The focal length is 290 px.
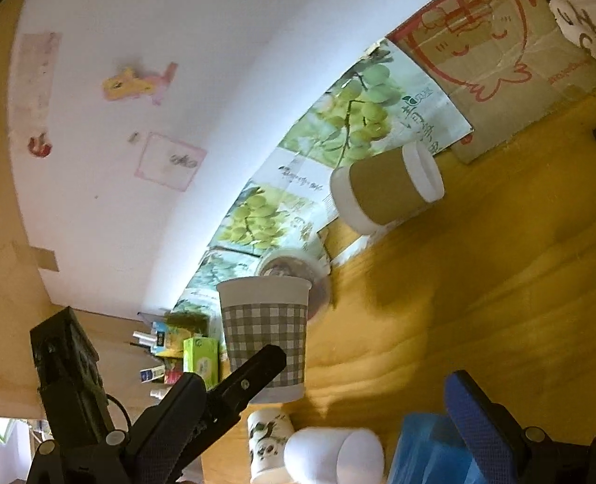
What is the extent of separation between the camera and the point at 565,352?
108 millimetres

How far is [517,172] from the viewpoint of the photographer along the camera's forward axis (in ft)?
0.555

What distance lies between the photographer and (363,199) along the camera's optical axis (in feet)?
0.748

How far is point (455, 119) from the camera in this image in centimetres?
22.5

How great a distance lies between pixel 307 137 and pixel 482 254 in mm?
196

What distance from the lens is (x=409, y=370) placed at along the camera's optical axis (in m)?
0.204

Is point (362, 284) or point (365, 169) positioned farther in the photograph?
point (362, 284)

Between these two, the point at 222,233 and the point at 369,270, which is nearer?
the point at 369,270

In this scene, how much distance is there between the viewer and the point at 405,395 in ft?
0.649

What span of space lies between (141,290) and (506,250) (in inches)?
23.61

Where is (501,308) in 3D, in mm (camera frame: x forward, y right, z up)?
(157, 137, -40)

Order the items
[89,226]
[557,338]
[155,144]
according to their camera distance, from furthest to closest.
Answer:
[89,226] → [155,144] → [557,338]

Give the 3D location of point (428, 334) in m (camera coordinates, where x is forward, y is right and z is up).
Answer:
(0.200, 0.101, -0.070)

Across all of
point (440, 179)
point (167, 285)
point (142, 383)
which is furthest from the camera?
point (142, 383)

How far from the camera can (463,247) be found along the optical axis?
0.197 meters

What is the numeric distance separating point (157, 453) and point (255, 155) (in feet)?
0.928

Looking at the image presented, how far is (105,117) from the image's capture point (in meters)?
0.225

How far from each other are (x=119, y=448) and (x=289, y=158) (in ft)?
0.958

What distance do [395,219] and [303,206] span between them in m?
0.159

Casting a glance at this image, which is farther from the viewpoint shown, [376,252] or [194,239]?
[194,239]

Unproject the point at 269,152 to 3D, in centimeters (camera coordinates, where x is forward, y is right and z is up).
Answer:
(29.8, -3.1, 9.6)

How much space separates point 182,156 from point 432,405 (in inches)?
13.06

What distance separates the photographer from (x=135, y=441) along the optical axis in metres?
0.058
